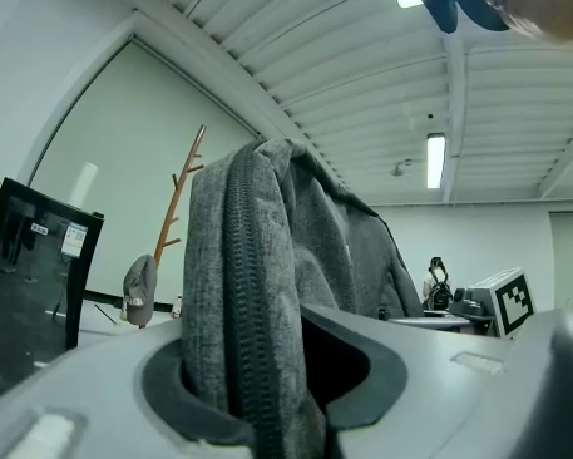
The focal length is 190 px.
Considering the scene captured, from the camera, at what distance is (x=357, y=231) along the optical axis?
0.226 metres

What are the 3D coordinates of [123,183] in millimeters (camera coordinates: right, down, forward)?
(-1240, -336, 1112)

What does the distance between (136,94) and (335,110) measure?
2125mm

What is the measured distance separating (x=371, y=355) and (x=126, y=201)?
167.6 cm

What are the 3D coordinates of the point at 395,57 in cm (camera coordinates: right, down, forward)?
(103.8, -151.2, 120.9)

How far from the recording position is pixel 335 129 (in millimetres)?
2345

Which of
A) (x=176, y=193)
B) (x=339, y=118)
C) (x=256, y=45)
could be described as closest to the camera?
(x=176, y=193)

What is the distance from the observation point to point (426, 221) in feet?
10.541

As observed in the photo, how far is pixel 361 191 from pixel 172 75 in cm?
372.8

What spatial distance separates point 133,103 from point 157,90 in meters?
0.269

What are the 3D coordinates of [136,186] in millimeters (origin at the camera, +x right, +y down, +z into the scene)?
(-1180, -328, 1193)

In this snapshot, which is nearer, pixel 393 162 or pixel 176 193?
pixel 176 193

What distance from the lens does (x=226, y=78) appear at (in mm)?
1488

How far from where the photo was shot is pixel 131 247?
1195mm

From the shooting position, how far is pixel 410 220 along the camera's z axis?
338.0cm

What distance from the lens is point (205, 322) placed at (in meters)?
0.062

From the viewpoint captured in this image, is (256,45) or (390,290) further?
(256,45)

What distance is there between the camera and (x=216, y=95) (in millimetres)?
1664

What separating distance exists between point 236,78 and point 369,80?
136.9 cm

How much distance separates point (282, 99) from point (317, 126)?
0.601 meters

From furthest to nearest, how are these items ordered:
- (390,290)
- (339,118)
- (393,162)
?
1. (393,162)
2. (339,118)
3. (390,290)

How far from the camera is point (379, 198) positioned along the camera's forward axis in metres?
3.669
